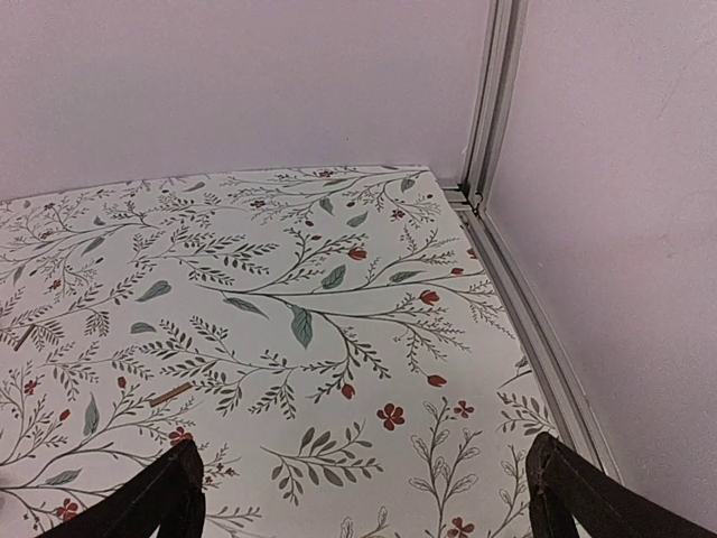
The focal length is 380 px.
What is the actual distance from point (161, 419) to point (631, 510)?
0.236 m

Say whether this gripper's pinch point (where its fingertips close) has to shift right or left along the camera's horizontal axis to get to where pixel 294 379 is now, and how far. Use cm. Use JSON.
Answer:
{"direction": "left", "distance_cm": 4.3}

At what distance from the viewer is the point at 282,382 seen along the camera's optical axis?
230 millimetres

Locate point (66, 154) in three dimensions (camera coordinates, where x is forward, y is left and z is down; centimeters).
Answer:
(37.6, 37.7, -14.5)

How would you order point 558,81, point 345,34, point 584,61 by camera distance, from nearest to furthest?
point 584,61
point 558,81
point 345,34

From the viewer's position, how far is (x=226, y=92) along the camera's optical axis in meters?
0.370

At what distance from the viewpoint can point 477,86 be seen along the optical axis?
395 millimetres

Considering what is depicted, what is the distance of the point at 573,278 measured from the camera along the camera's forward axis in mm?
303

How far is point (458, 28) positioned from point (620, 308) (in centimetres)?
32.0

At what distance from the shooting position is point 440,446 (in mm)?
201

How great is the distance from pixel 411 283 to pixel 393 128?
0.210 meters

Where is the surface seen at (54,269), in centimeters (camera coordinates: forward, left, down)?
(29.3, 30.1, 0.3)

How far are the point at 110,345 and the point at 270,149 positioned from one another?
11.03 inches

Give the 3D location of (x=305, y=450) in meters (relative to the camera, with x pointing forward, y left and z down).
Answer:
(0.198, 0.031, 0.103)

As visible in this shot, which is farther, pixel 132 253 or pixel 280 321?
pixel 132 253

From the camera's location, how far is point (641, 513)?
48mm

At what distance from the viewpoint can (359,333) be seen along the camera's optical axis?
263 millimetres

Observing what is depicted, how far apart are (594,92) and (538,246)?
162 mm

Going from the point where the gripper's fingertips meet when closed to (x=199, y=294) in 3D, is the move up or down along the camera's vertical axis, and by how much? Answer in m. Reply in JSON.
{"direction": "up", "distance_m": 0.031}

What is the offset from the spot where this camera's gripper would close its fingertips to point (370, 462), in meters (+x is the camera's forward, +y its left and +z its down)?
(0.101, -0.004, 0.056)

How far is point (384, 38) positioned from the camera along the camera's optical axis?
352 millimetres

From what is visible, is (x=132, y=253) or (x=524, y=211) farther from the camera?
(x=524, y=211)

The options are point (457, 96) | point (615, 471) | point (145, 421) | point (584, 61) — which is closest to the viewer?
point (145, 421)

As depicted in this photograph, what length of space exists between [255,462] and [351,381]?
0.078m

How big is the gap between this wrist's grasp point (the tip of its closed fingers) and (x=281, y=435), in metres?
0.127

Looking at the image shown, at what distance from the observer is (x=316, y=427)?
209 mm

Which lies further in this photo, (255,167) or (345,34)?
(255,167)
